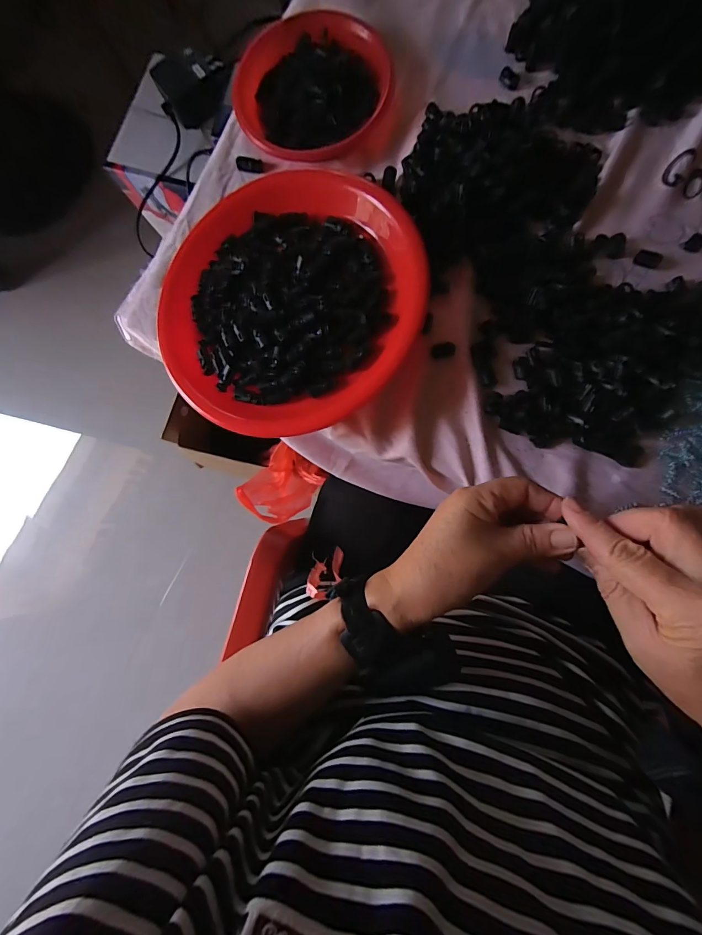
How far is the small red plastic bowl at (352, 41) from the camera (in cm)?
40.0
